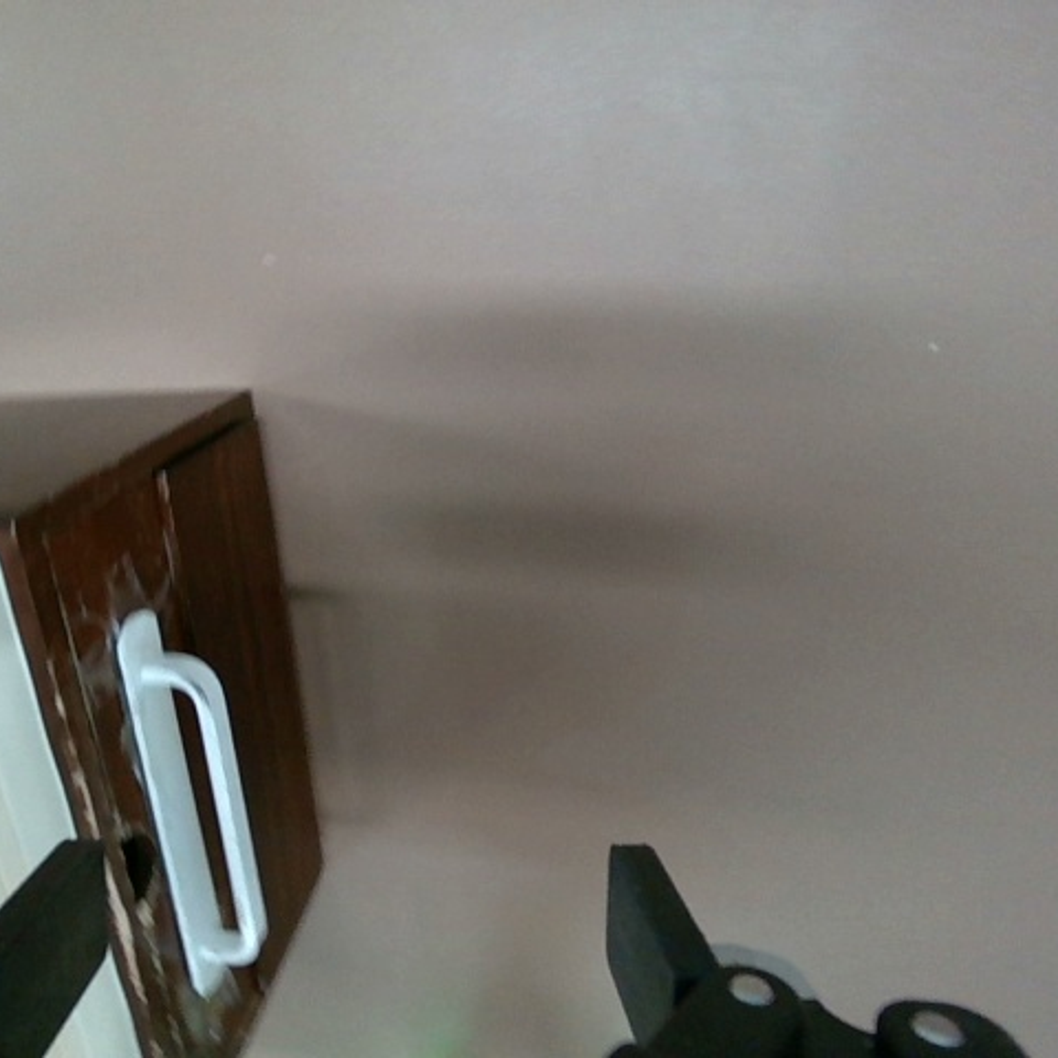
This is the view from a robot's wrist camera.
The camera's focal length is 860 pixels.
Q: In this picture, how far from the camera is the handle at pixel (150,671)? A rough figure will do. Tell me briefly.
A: Around 14 in.
